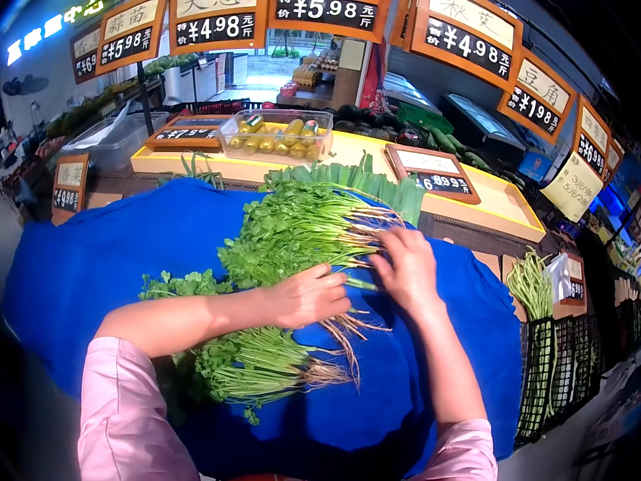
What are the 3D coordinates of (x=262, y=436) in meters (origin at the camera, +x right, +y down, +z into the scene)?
(-0.090, 0.319, 0.298)

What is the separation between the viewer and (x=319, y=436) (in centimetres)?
31.6

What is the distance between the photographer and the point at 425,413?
0.330m

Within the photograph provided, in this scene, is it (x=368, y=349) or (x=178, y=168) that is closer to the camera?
(x=368, y=349)

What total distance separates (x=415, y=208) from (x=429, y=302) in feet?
1.051

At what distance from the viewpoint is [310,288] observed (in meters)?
0.336

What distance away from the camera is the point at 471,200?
24.96 inches

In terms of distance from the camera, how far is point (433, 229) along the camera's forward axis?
0.603 m

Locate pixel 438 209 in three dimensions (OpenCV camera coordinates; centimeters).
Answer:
(31.3, -8.2, 59.3)

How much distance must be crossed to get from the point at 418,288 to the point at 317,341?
0.606ft

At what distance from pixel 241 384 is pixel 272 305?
0.141 metres

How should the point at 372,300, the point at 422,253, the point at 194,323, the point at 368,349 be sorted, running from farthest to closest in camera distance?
1. the point at 372,300
2. the point at 368,349
3. the point at 422,253
4. the point at 194,323

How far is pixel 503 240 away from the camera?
0.630 metres

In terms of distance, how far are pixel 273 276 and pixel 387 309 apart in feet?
0.671

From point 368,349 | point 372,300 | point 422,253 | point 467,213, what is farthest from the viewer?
point 467,213

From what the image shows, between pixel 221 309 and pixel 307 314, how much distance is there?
115mm

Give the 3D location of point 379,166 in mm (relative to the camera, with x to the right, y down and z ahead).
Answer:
(182, -226, 711)

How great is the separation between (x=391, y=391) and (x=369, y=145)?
2.351ft

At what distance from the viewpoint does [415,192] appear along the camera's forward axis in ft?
1.814

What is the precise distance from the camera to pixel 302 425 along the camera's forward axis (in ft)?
1.064

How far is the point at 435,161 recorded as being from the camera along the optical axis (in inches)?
28.38

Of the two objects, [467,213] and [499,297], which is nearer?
[499,297]

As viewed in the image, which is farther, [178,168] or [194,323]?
[178,168]
